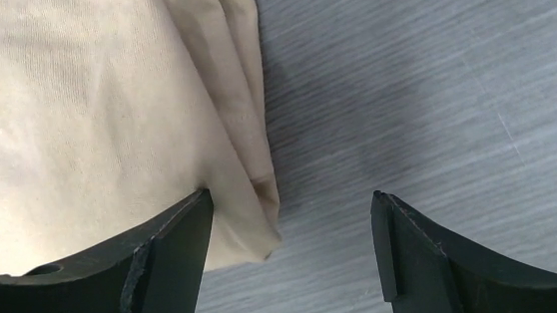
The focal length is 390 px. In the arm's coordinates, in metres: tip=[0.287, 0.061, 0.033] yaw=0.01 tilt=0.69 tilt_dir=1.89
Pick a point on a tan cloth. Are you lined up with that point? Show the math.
Tan cloth: pixel (121, 96)
Where the gripper would land if lowered vertically: (303, 190)
Gap right in the picture ≈ -0.054 m
Gap up in the picture ≈ 0.042 m
Picture right, in the arm's axes = (cos(yaw), sin(yaw)) = (cos(0.01), sin(0.01)) = (1.000, 0.010)
Picture up, in the arm's axes = (-sin(yaw), cos(yaw)) = (-0.010, 1.000)
Move = gap right · picture right + gap up · picture up = -0.054 · (1.000, 0.010) + 0.042 · (-0.010, 1.000) = (-0.054, 0.041) m
Goal = tip + move = (0.287, 0.061) + (-0.054, 0.041) = (0.233, 0.102) m
Distance to move = √((-0.054)² + 0.041²) = 0.068 m
Lined up (within 0.02 m)? 0.068 ≥ 0.02, so no
